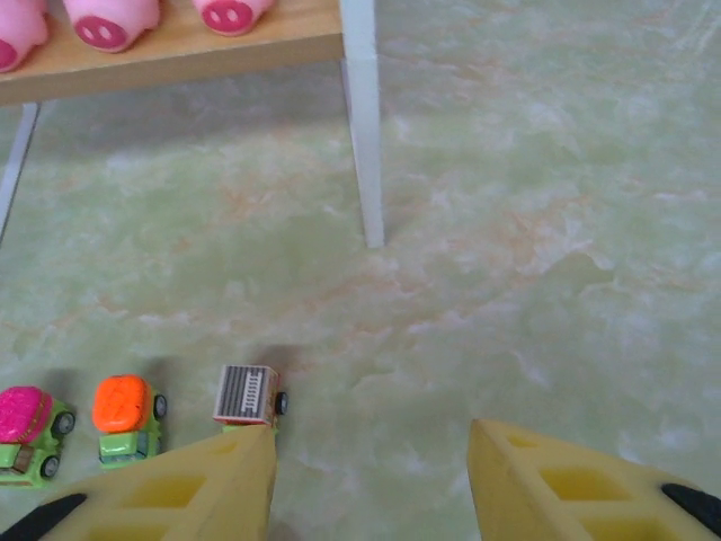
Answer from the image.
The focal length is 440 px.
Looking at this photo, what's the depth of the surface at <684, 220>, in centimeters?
Approximately 30.2 centimeters.

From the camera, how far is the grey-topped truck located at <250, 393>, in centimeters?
Depth: 22.8 centimeters.

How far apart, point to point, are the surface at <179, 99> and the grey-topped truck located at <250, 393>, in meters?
Best guess: 0.284 meters.

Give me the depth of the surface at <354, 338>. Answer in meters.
The depth is 0.276 meters.

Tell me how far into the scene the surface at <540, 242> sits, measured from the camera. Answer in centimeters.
Looks like 30.0 centimeters.

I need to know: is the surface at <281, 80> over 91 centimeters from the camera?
no

